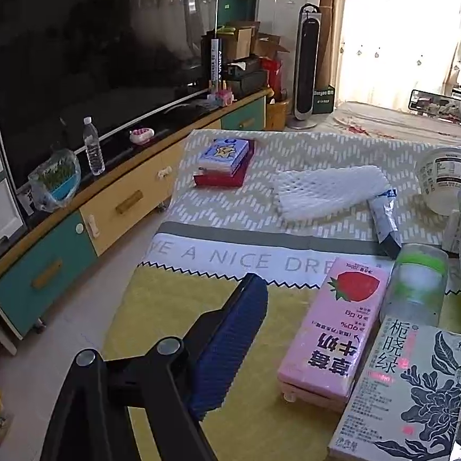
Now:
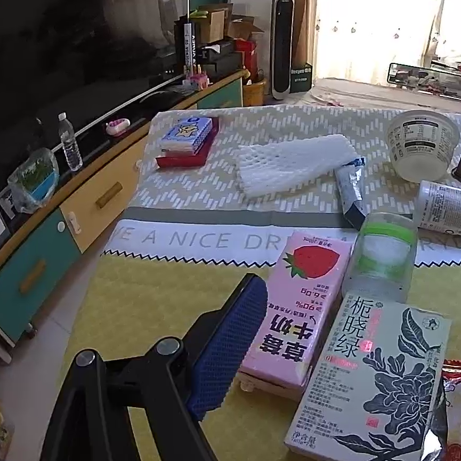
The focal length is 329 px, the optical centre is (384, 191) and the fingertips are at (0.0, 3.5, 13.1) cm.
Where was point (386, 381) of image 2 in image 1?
[421, 394]
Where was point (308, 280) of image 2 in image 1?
[352, 302]
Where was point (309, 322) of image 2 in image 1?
[354, 341]
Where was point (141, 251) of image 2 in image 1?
[181, 265]
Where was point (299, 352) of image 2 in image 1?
[345, 367]
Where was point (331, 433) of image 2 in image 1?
[372, 439]
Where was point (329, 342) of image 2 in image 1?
[370, 359]
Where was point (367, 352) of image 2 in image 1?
[404, 369]
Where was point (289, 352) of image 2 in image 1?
[336, 367]
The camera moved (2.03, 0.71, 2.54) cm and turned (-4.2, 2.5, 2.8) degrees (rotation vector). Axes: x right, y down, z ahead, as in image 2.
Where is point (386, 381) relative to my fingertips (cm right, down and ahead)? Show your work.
In image 1: (421, 394)
Lens distortion: too large to triangulate
Depth by eye ≈ 16.7 cm
Right of the camera ≈ 0.1 cm
Down from the camera ≈ 11.0 cm
Offset = (right, down, depth) − fingertips = (0.1, 11.0, 16.7) − (0.0, 3.5, 13.1) = (0.1, 7.5, 3.6) cm
Between the fingers? no
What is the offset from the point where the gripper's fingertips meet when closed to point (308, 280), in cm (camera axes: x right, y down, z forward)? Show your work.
In image 1: (352, 302)
Lens distortion: small
Corrected for the turn = (352, 302) rotated by (4.2, -2.5, -2.8) degrees = (343, 278)
Parallax in x = 343 − 308 = 35 px
Pixels from centre = 343 − 384 = -41 px
Depth = (focal length × move right − pixels from centre × move ahead) / parallax = (329 × 2.03 − (-41) × 2.54) / 35 = (667.87 − (-104.14)) / 35 = 772.01 / 35 = 22.1 cm
Right of the camera ≈ -5.3 cm
Down from the camera ≈ 6.3 cm
Offset = (right, down, depth) − fingertips = (-5.3, 6.3, 22.1) − (0.0, 3.5, 13.1) = (-5.3, 2.8, 9.0) cm
Between the fingers? no
